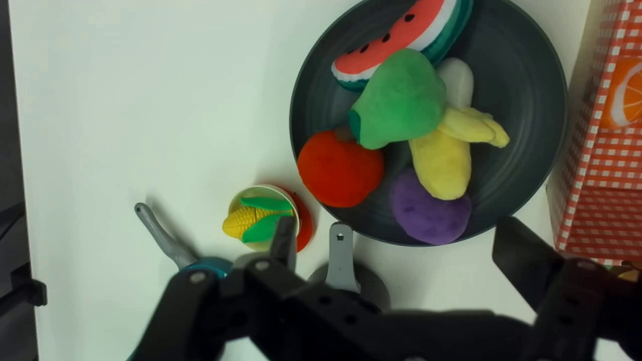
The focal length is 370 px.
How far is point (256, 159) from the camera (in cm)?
42.8
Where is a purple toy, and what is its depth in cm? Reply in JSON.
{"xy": [431, 210], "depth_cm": 33.8}
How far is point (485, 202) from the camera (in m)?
0.382
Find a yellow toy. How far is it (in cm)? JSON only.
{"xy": [444, 165], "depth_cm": 30.2}
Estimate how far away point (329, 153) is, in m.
0.333
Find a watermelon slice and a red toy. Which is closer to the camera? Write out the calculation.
Watermelon slice: pixel (395, 38), depth ≈ 29.7 cm
Red toy: pixel (341, 170), depth ≈ 33.0 cm
Depths: 29.7 < 33.0
Closer: watermelon slice
